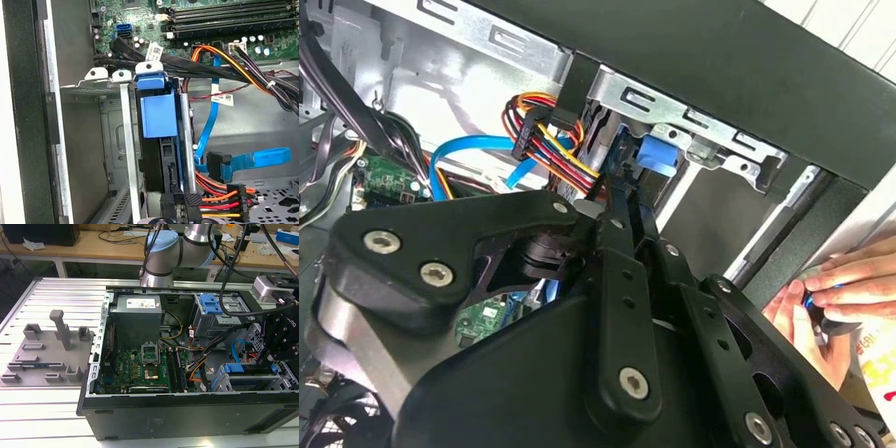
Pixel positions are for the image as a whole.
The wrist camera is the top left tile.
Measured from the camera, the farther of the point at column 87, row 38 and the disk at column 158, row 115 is the point at column 87, row 38.
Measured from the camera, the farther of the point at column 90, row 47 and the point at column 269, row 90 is the point at column 90, row 47.
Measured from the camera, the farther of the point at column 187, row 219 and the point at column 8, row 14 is the point at column 8, row 14.
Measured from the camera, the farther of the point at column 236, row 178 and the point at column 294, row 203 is the point at column 236, row 178.
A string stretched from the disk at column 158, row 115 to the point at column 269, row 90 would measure 0.130 m.
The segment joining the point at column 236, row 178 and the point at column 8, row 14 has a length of 0.285 m.
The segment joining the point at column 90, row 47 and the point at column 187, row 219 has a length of 0.221 m.
